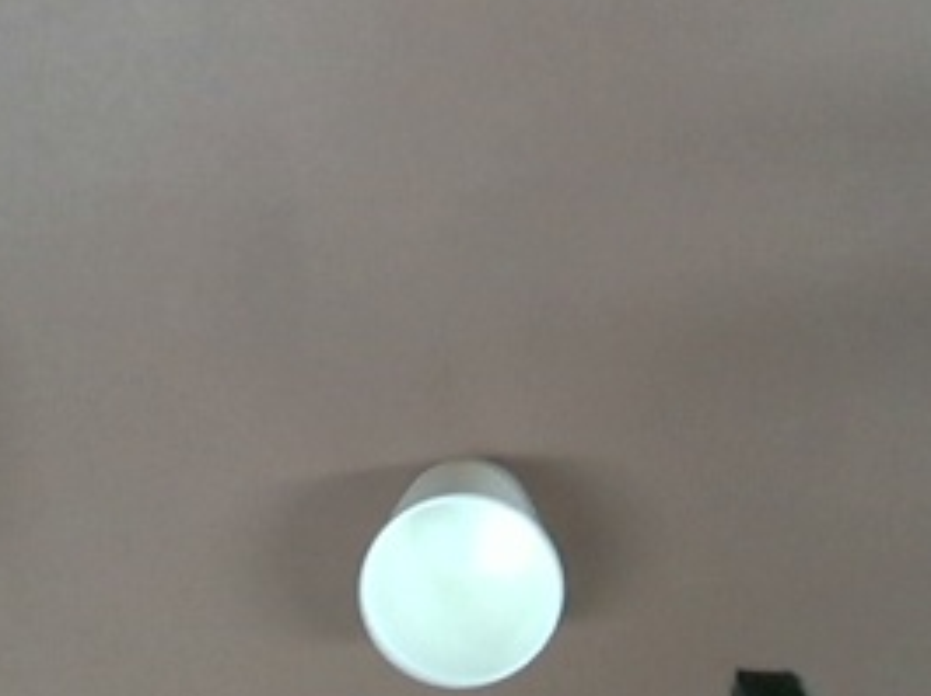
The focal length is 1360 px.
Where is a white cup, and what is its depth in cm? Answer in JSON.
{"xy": [460, 592], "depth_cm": 51.8}
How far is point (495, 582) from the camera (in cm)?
51.7
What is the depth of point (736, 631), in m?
0.606
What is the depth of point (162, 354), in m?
0.600
